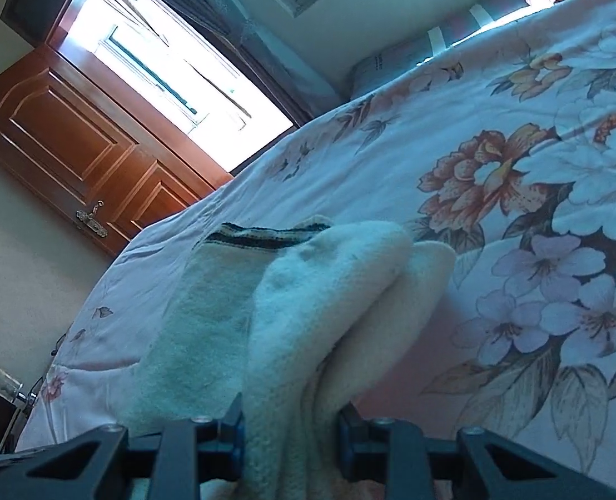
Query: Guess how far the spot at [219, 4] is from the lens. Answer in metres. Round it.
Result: 1.58
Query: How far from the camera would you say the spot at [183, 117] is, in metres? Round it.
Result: 4.07
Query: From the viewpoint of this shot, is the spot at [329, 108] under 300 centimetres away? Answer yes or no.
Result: yes
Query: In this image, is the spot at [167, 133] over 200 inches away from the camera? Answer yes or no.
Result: no
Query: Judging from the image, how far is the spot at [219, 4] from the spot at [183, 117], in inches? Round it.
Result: 105
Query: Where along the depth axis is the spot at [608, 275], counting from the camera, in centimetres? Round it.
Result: 14
